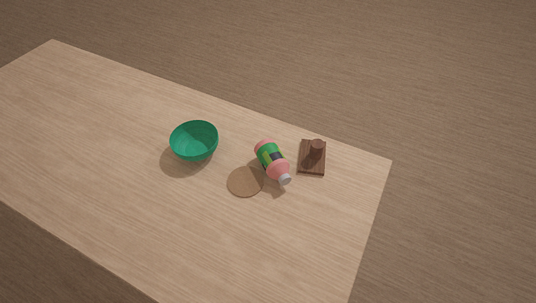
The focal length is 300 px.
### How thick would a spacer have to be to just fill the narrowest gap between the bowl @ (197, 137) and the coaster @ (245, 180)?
70 millimetres.

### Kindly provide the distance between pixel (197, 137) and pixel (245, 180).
200 millimetres.

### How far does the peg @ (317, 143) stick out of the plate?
49 millimetres.

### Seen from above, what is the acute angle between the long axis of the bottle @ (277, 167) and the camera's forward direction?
25 degrees.

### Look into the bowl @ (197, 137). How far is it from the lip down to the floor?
49 millimetres.

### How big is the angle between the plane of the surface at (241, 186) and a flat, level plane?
0 degrees.

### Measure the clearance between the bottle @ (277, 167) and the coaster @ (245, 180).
13 millimetres.

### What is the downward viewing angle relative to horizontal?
51 degrees.

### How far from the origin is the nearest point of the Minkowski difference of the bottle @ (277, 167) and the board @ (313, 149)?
24 millimetres.

